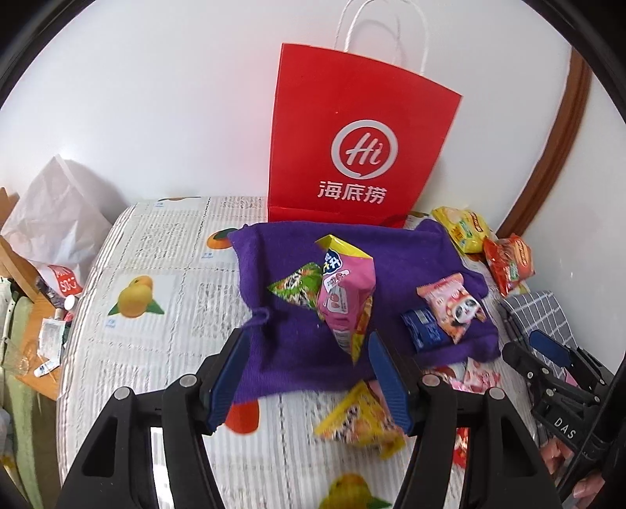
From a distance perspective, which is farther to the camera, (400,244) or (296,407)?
(400,244)

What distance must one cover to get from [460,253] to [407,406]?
17.72 inches

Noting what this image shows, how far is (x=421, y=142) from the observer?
250 mm

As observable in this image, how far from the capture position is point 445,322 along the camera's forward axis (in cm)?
28.6

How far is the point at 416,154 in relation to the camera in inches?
10.44

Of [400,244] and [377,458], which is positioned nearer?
[377,458]

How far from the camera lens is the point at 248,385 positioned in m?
0.198

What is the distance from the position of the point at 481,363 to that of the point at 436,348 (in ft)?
0.301

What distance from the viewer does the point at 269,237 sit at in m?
0.318

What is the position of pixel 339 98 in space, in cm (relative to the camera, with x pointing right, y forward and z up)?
(3.2, 20.5, 18.5)

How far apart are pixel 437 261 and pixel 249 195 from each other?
357 millimetres

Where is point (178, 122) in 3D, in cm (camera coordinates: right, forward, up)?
(-21.0, 29.0, 24.1)

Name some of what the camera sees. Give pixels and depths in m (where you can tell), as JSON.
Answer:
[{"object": "purple towel", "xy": [274, 255], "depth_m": 0.317}, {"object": "white plastic bag", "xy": [55, 219]}, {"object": "red paper bag", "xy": [352, 137], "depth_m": 0.245}, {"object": "green packet", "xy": [297, 288], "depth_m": 0.278}]

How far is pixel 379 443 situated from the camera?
165mm

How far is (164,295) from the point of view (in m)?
0.265

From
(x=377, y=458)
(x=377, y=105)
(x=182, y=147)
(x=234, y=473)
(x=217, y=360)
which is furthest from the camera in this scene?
(x=182, y=147)

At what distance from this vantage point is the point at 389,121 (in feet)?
0.747
